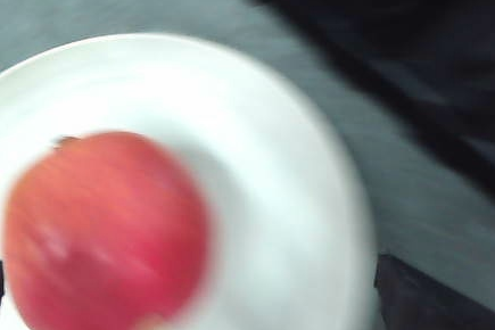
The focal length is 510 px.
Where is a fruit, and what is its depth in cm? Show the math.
Location: (106, 222)
Opposite edges: (3, 240), (207, 240)
Span in pixels = 207 - 3 = 204 px
Actual span ≈ 6.7 cm
Depth = focal length · actual span / span in pixels = 510 · 6.7 / 204 = 16.8 cm
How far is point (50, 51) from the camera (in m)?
0.245
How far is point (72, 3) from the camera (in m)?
0.284
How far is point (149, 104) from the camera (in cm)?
25.1
